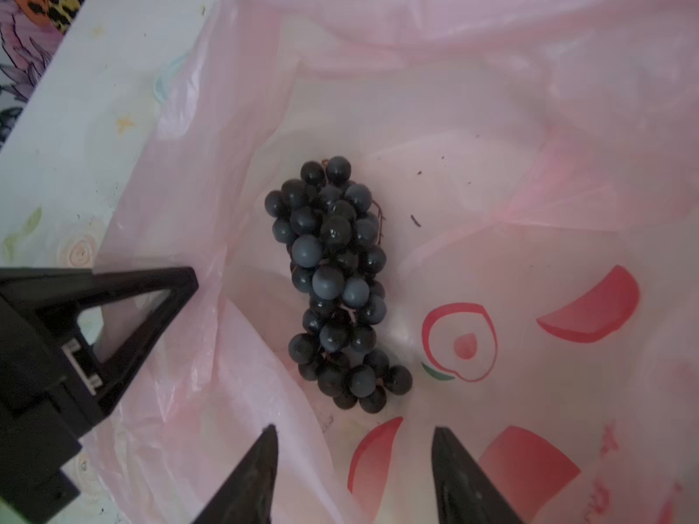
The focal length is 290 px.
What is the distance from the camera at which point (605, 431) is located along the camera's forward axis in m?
0.170

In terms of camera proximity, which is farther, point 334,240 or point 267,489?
point 334,240

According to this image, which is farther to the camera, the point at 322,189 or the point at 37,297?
the point at 322,189

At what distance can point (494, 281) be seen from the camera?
203 mm

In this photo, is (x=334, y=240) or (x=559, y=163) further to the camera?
(x=559, y=163)

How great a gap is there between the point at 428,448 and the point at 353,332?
8.9 cm

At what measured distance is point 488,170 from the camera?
0.221 metres

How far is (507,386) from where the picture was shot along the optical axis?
0.612ft

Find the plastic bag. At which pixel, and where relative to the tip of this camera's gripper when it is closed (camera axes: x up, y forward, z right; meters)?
(534, 136), offset (0.142, 0.128, 0.136)

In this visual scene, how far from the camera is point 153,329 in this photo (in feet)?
0.524

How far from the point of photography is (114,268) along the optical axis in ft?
0.493

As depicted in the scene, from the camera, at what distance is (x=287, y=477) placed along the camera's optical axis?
168mm

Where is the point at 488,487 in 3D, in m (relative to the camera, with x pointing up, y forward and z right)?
(-0.048, 0.064, 0.032)

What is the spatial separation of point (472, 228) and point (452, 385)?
104mm

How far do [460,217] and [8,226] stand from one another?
457 millimetres

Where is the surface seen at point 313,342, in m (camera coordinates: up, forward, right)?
(-0.048, 0.183, -0.022)

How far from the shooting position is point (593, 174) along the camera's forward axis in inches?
8.05

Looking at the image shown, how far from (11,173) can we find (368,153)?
1.322 ft
